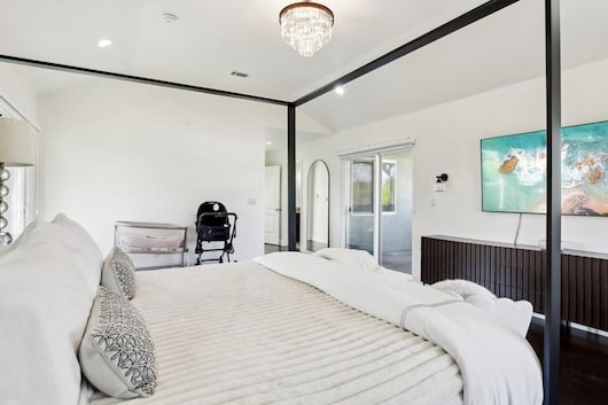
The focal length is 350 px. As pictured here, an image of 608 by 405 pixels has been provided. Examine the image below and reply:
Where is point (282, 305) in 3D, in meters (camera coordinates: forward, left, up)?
(1.74, 0.10, -0.50)

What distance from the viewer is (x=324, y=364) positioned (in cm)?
112

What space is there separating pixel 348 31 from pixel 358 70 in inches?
34.3

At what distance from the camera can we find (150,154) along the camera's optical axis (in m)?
5.38

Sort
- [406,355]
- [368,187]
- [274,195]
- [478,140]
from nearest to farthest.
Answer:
1. [406,355]
2. [478,140]
3. [368,187]
4. [274,195]

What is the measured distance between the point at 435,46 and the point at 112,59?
3373mm

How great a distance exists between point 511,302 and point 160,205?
4966mm

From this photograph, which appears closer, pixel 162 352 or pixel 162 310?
pixel 162 352

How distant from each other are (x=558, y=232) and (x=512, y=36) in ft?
7.73

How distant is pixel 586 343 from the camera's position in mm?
2829

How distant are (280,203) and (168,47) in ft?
15.6

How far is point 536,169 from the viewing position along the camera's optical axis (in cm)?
342

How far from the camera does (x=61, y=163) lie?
4.98m

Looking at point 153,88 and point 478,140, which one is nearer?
point 478,140

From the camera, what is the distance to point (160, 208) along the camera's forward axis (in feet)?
17.9

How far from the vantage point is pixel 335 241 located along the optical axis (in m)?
6.71

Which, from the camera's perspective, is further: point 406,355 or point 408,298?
point 408,298

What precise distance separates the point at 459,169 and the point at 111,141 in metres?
4.77

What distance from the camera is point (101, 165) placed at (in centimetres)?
513

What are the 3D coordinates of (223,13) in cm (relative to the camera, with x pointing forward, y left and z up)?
(291, 66, 155)

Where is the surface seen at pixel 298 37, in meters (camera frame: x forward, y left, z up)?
(2.55, 0.03, 1.20)

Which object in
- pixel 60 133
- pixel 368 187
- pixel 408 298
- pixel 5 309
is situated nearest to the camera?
pixel 5 309

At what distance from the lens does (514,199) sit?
362 centimetres
